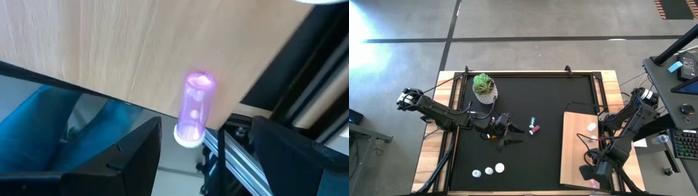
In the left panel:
How far ahead along the tool axis is the pink bottle at (194, 108) from the TCP (mm)? Digits only.
Answer: 61
What side-to-side motion aligns the claw with the pink bottle at (194, 108) (mm)? Digits only. Positive means right.
Answer: -9
